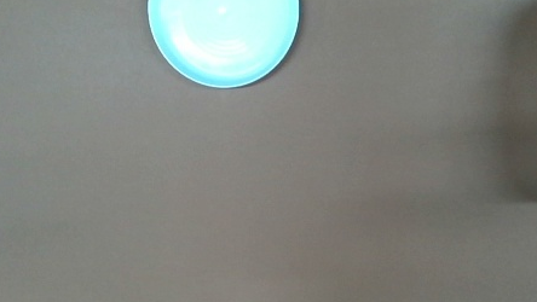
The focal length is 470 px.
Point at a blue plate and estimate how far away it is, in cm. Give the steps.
Pixel: (224, 10)
Endpoints: (148, 8), (298, 8)
Size in the image = 298 - 148 = 150 px
Actual size ≈ 18.5 cm
Distance = focal length × actual size / size in the image = 470 × 18.5 / 150 = 58.0 cm
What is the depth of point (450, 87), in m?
0.589
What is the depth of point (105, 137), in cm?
62.3
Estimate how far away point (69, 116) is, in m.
0.620
